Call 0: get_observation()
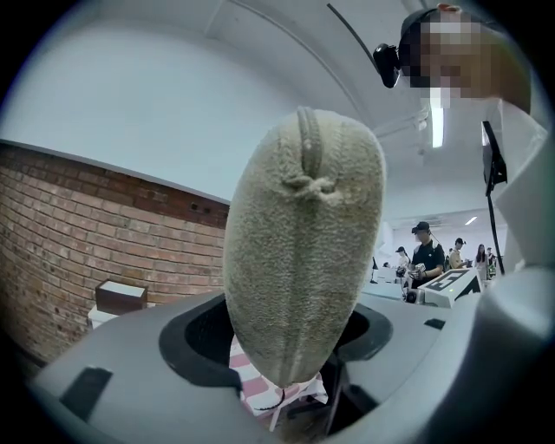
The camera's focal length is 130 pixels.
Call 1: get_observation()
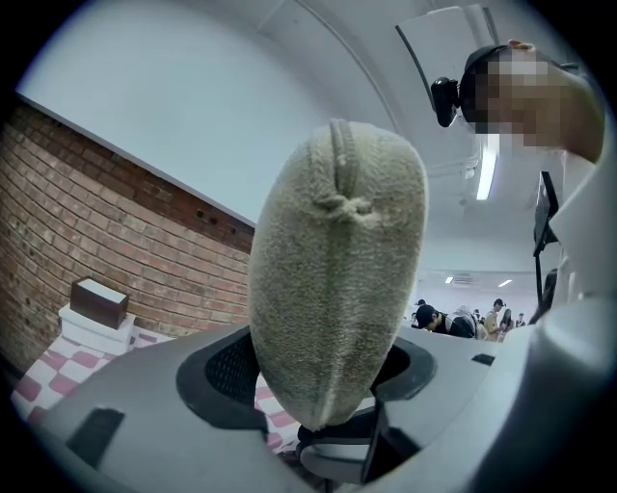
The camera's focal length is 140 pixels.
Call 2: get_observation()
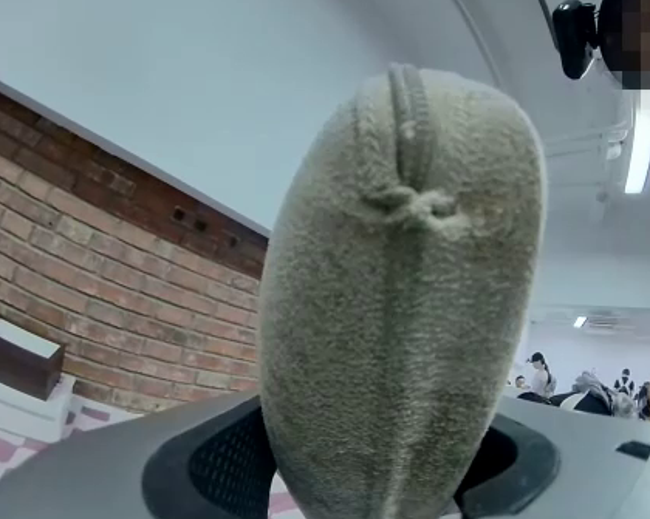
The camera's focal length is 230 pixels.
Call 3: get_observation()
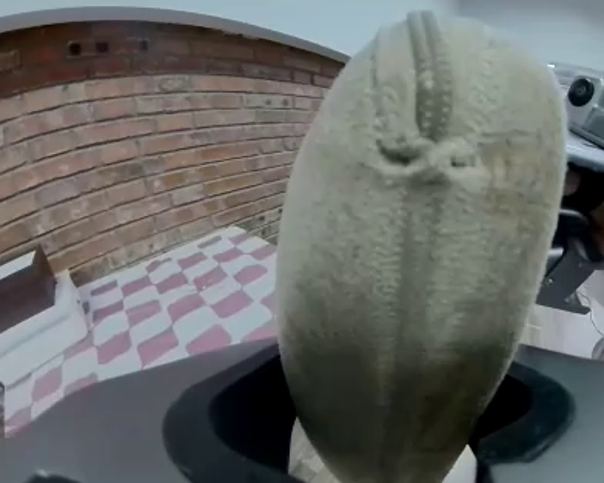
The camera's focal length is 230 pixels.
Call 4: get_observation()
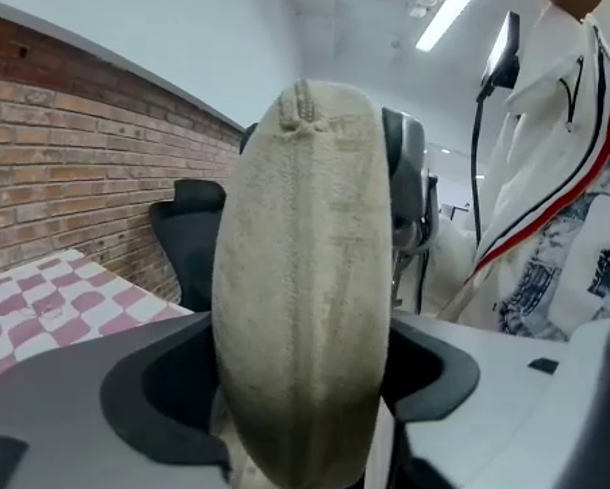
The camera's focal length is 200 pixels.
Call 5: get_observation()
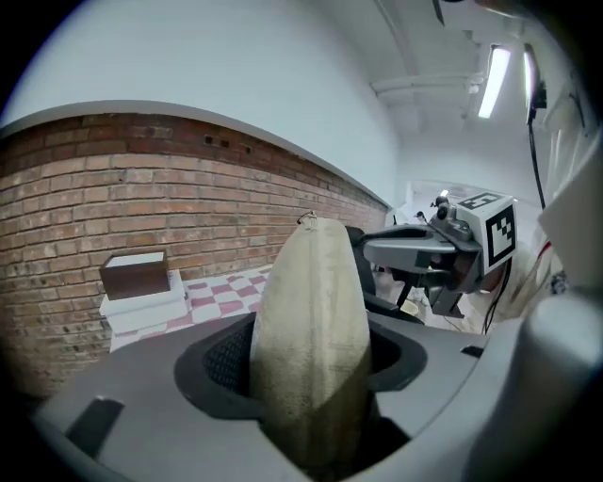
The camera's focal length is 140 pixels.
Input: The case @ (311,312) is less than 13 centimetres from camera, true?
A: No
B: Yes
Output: B
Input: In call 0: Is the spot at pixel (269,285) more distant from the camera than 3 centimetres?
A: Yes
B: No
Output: A
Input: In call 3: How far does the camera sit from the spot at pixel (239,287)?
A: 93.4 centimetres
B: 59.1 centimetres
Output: B
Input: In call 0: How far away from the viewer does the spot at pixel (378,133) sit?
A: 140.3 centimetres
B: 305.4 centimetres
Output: A
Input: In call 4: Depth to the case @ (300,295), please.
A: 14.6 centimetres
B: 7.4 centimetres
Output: B
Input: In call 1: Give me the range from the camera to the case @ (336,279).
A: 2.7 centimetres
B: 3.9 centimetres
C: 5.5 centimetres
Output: C
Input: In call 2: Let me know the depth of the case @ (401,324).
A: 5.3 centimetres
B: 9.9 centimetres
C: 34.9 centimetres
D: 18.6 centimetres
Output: A
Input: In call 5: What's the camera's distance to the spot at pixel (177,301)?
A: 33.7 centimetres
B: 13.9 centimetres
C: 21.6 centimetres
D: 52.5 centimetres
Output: A
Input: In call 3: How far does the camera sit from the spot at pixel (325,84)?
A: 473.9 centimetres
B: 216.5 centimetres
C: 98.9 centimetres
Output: C
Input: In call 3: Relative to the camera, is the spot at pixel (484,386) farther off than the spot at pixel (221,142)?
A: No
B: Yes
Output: A
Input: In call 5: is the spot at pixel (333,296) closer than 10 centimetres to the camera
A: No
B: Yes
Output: B
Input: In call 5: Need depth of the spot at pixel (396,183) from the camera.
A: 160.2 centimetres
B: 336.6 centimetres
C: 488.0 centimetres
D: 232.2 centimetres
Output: D
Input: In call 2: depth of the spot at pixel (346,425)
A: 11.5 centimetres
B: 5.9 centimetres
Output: B
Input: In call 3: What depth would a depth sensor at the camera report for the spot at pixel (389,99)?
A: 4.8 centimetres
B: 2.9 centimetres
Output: A
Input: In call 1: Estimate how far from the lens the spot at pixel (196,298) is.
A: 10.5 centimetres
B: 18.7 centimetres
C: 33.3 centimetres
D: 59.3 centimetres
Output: D
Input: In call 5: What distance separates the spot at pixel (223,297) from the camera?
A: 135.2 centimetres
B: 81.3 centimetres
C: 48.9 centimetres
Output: C
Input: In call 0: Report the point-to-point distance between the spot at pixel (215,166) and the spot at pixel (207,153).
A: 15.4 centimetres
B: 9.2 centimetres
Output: B
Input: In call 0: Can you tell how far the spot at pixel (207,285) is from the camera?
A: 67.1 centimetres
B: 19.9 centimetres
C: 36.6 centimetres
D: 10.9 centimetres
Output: A
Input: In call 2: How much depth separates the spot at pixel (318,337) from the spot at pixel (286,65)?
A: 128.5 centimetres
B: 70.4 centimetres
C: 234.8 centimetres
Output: B
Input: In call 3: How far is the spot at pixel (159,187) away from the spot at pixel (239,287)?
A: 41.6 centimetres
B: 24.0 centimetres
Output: A
